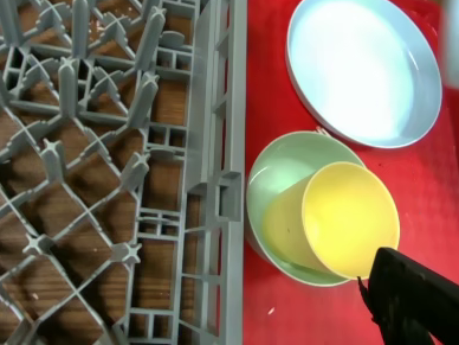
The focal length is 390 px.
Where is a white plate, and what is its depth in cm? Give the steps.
Position in the image: (362, 62)
Edge pixels: (299, 4), (426, 132)
Span in the image = sqrt((426 - 299)^2 + (132 - 4)^2) = 180 px
Real span ≈ 18.2 cm
Distance from the camera = focal length * real span / span in the image = 390 * 18.2 / 180 = 39.4 cm
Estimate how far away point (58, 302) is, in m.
0.271
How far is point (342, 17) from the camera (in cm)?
42.3
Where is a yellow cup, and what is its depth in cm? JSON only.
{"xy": [330, 218], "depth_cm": 30.8}
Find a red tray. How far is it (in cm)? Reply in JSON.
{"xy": [431, 173], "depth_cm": 39.4}
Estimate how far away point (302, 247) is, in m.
0.250
